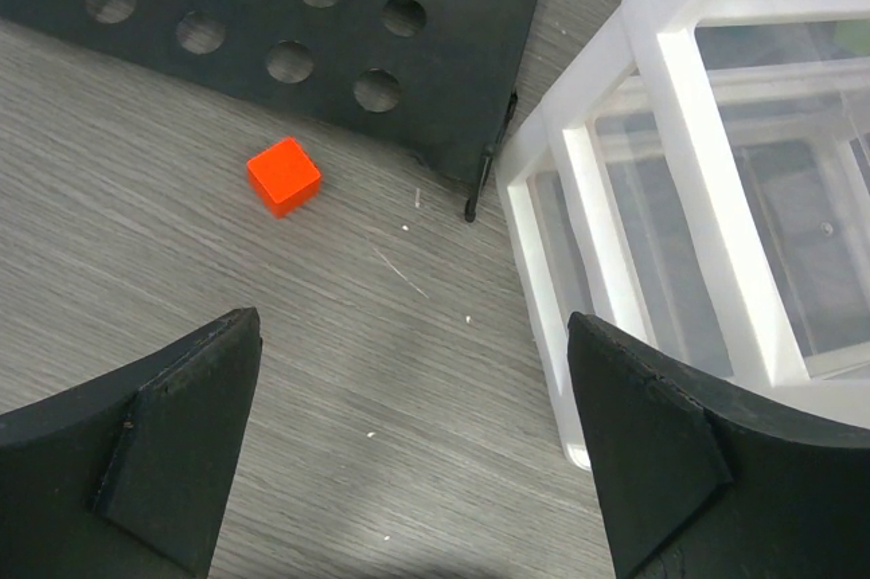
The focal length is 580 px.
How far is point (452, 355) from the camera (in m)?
0.284
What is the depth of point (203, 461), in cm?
11.2
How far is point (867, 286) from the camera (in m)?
0.331
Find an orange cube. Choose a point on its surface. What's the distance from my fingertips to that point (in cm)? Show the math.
Where the fingertips would meet: pixel (412, 330), depth ≈ 14.9 cm
Orange cube: pixel (285, 176), depth ≈ 26.5 cm
Ahead = object depth - fingertip depth = 26.5 - 14.9 = 11.6 cm
Right of the fingertips ≈ -6.0 cm
Down from the fingertips ≈ -5.6 cm
Distance = √(ahead² + right² + down²) = √(11.6² + (-6.0)² + (-5.6)²) = 14.2 cm
